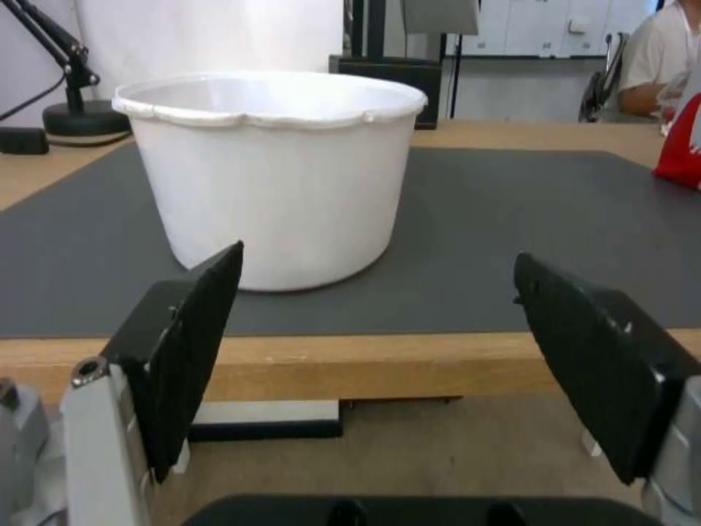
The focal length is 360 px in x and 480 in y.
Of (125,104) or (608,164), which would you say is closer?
(125,104)

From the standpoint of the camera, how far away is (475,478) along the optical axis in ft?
3.559

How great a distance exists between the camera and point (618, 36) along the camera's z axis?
200.4 centimetres

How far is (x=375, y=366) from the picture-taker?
0.685 feet

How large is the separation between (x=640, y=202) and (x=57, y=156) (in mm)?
750

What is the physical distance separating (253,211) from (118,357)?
150 mm

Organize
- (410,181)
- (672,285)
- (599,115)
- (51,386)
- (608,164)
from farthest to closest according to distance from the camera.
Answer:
(599,115) > (608,164) > (410,181) > (672,285) > (51,386)

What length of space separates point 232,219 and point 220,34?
0.661 metres

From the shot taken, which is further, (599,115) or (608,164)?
(599,115)

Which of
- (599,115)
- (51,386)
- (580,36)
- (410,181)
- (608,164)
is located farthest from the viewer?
(580,36)

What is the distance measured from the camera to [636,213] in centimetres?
38.3

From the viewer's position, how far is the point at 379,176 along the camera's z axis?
24.4 cm

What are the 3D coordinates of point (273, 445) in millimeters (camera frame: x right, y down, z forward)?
(-252, 444, 1155)

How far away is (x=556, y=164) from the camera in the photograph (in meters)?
0.526

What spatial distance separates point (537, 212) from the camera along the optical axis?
1.215 ft

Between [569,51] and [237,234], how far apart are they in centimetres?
349.5

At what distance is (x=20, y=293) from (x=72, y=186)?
0.196 m

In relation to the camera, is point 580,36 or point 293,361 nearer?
point 293,361

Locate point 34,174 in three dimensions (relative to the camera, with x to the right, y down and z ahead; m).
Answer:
(-0.385, -0.080, 0.428)

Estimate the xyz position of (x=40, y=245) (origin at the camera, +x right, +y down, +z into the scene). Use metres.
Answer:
(-0.254, -0.011, 0.288)

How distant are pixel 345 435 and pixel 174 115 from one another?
3.650 ft

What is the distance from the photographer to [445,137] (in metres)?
0.645

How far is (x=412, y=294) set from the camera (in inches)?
9.93
